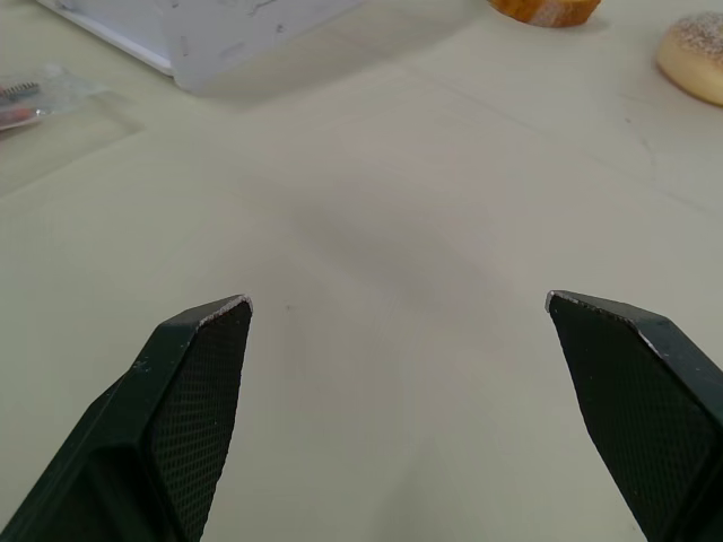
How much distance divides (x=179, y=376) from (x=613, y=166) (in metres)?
0.28

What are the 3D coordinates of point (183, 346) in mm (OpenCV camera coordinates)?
(-28, 12, 68)

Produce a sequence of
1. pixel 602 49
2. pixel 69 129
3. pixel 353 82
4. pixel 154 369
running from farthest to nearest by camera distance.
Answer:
1. pixel 602 49
2. pixel 353 82
3. pixel 69 129
4. pixel 154 369

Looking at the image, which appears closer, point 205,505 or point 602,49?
point 205,505

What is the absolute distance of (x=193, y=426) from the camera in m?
0.07

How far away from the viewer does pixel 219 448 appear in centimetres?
7.9

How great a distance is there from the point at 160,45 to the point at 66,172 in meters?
0.10

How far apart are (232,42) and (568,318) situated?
275mm

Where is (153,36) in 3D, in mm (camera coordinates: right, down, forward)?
(-128, -139, 261)

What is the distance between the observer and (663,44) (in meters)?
0.32

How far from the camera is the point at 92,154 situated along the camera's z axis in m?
0.23

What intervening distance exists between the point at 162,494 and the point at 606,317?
0.08 m

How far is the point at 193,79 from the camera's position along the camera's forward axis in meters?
0.27

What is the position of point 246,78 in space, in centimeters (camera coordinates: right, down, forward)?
(-7.7, -12.3, 28.5)

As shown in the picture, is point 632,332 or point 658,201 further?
point 658,201

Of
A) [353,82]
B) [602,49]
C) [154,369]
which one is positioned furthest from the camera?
[602,49]

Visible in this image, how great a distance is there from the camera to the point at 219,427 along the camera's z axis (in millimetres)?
79

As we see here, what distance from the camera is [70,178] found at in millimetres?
216

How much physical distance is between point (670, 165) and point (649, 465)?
0.26 meters

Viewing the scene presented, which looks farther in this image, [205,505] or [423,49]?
[423,49]

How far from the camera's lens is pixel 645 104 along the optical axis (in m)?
0.31

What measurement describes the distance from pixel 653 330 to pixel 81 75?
325 millimetres

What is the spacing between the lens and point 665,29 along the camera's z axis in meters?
0.38
